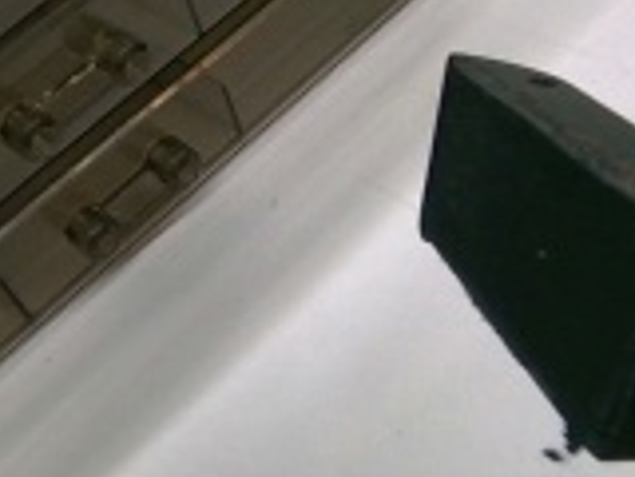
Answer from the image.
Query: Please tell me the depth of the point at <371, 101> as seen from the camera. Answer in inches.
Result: It's roughly 9.0 in from the lens.
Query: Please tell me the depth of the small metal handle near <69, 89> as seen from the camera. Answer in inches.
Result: It's roughly 6.8 in from the lens.
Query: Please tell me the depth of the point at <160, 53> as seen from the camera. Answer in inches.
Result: It's roughly 7.4 in from the lens.
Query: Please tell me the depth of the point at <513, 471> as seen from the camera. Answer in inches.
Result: It's roughly 6.7 in from the lens.
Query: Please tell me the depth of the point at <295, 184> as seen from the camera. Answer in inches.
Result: It's roughly 8.5 in from the lens.
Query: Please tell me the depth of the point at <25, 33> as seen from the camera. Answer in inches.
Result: It's roughly 6.3 in from the lens.
